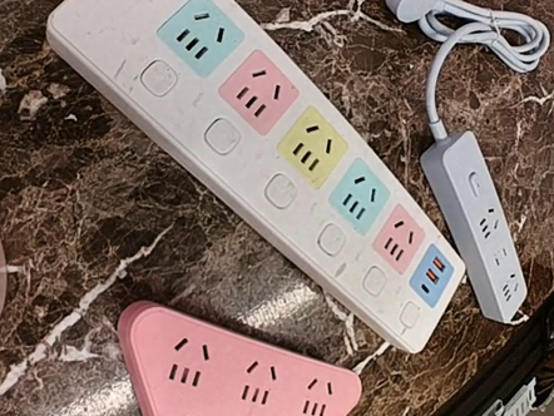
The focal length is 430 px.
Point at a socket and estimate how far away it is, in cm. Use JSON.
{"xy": [258, 92], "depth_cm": 20.9}
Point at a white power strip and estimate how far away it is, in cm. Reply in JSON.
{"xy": [153, 33], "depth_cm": 17.9}
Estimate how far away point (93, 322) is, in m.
0.204
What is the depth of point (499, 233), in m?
0.326
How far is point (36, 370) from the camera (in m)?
0.188
